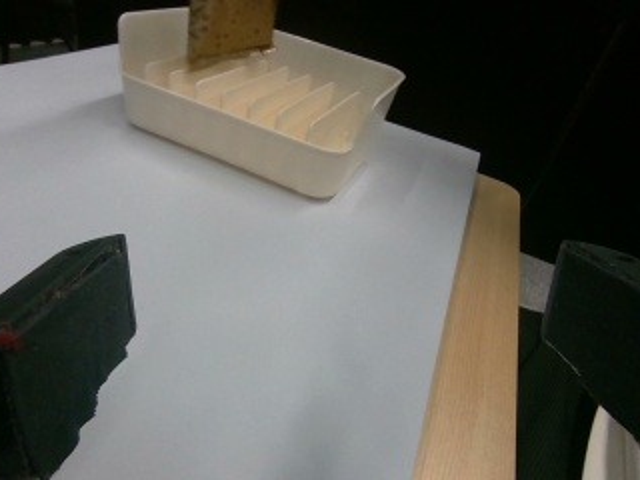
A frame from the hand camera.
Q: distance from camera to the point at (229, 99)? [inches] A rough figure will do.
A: 14 inches
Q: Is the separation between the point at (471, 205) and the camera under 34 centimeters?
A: No
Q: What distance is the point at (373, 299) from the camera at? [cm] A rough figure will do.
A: 29 centimeters
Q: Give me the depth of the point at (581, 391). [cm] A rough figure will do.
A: 31 centimeters
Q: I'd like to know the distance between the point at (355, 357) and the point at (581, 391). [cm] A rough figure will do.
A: 18 centimeters
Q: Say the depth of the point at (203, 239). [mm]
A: 292 millimeters
